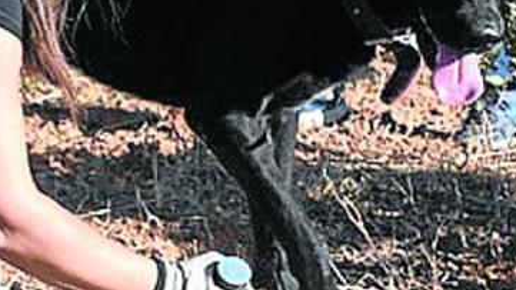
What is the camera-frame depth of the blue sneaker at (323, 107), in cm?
524.2
